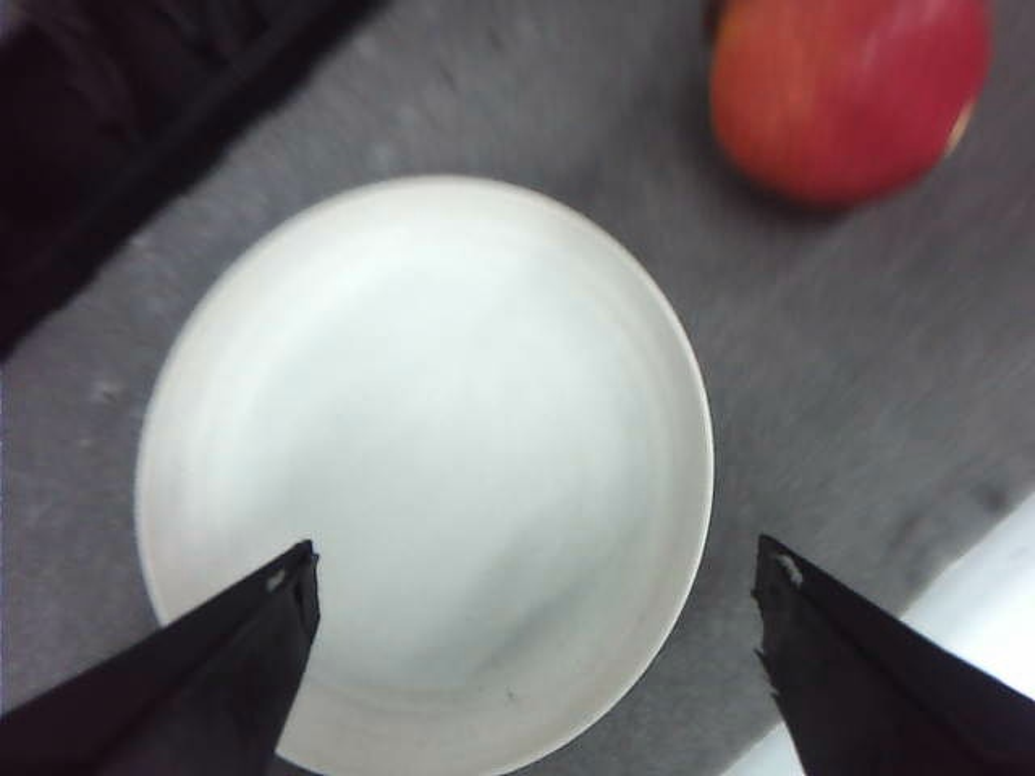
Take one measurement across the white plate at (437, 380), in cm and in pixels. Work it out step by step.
Physical size ~ 20.5 cm
Edge pixels: (239, 262), (624, 692)
Apparent size = sqrt((624 - 239)**2 + (692 - 262)**2) = 577 px
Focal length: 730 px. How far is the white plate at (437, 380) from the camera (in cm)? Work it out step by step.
Distance = focal length * physical size / apparent size = 730 * 20.5 / 577 = 25.9 cm
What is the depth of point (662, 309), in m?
0.247
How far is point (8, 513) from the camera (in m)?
0.308
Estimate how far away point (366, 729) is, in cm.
24.8
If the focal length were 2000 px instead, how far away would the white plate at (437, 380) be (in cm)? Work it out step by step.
Distance = focal length * physical size / apparent size = 2000 * 20.5 / 577 = 71.1 cm
